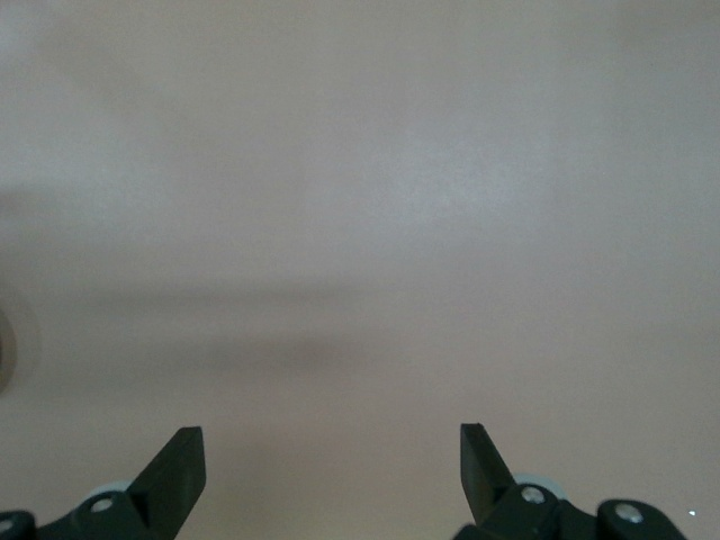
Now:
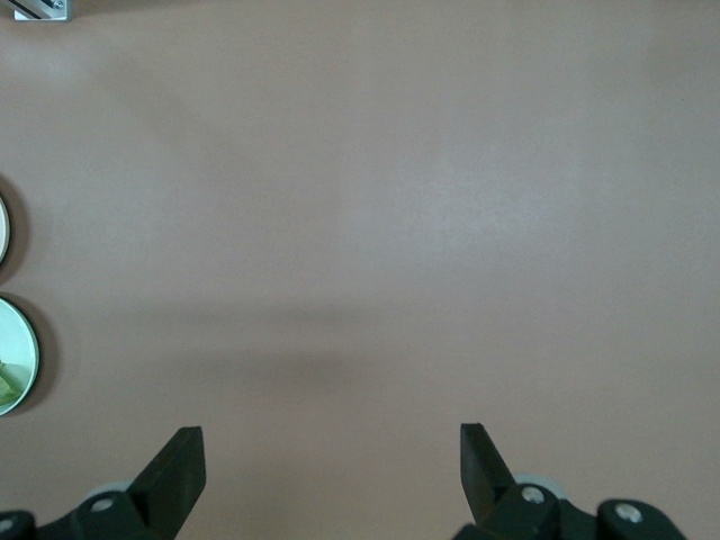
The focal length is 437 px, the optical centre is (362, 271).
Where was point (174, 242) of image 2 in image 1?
[134, 223]
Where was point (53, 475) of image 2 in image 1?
[19, 467]
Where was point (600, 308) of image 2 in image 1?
[570, 279]
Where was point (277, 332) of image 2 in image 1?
[245, 313]
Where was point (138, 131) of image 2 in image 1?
[88, 105]
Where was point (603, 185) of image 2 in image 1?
[573, 153]
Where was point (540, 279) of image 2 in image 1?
[511, 251]
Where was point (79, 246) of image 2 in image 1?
[32, 230]
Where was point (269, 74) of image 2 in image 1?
[225, 43]
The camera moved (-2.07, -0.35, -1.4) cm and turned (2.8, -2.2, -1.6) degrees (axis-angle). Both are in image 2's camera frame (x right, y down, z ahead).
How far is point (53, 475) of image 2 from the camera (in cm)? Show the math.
In image 1: (19, 467)
Lens distortion: small
Corrected for the turn = (19, 467) rotated by (-2.8, 2.2, 1.6) degrees = (33, 478)
Disparity in x = 33 − 53 = -20 px
Pixels from centre = 33 − 362 = -329 px
Depth = (focal length × move right − pixels from centre × move ahead) / disparity = (437 × (-2.07) − (-329) × (-1.4)) / (-20) = (-904.59 − 460.6) / (-20) = -1365.19 / (-20) = 68.3 cm
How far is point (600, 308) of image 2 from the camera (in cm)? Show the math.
In image 1: (570, 279)
Lens distortion: small
Corrected for the turn = (570, 279) rotated by (-2.8, 2.2, 1.6) degrees = (591, 307)
Disparity in x = 591 − 600 = -9 px, too small to triangulate
Depth by eye ≈ 60.5 cm
